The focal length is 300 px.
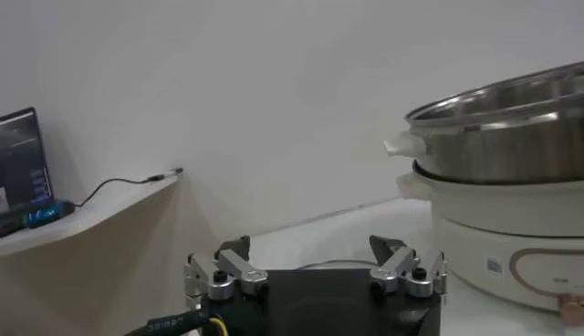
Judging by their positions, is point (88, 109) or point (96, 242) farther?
point (96, 242)

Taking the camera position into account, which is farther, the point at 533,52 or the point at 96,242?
the point at 96,242

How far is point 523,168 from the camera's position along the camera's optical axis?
271 mm

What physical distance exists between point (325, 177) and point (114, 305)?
687 mm

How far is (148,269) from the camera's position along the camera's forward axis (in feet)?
2.64

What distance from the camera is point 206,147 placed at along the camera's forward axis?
2.394 ft

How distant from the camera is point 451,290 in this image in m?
0.38

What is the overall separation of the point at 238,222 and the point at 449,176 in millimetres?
547

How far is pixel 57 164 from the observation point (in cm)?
76.2

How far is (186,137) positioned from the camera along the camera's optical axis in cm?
72.8

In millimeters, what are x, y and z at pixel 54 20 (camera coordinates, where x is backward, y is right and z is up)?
(-687, -557, 347)

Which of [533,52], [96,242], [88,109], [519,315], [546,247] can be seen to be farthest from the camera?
[96,242]

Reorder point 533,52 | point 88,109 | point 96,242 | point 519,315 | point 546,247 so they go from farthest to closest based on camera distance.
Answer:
point 96,242, point 88,109, point 533,52, point 519,315, point 546,247

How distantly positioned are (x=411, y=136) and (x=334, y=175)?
0.35 meters

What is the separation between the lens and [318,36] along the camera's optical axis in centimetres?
66.2

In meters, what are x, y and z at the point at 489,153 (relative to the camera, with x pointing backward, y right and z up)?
(-0.288, 0.188, 0.016)

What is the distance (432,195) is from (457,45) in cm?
44.6

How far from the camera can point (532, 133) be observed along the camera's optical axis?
257 mm

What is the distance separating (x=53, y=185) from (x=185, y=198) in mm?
355

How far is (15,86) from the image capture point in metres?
0.72

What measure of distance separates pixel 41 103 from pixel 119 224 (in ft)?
1.15

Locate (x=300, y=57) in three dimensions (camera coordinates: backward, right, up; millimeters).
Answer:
(-673, 13, 255)

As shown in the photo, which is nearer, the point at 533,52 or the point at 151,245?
the point at 533,52
